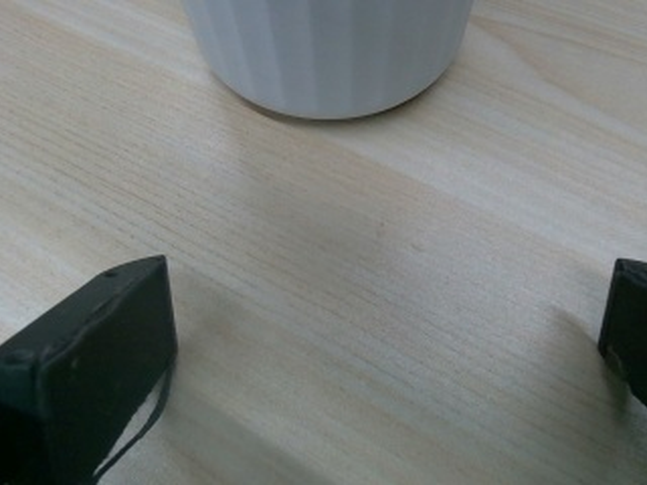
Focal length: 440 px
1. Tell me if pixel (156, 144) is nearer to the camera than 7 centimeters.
no
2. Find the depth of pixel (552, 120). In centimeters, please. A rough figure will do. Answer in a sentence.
The depth at pixel (552, 120) is 13 centimeters.
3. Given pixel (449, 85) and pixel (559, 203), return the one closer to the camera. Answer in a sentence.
Weighing pixel (449, 85) against pixel (559, 203) for camera distance, the nearer is pixel (559, 203).
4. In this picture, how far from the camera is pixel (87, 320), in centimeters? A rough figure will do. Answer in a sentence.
The estimated depth of pixel (87, 320) from the camera is 6 centimeters.
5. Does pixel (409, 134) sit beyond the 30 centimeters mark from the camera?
no
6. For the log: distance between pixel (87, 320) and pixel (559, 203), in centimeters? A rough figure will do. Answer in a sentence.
The segment joining pixel (87, 320) and pixel (559, 203) has a length of 11 centimeters.
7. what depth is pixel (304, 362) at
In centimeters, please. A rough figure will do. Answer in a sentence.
Pixel (304, 362) sits 10 centimeters from the camera.
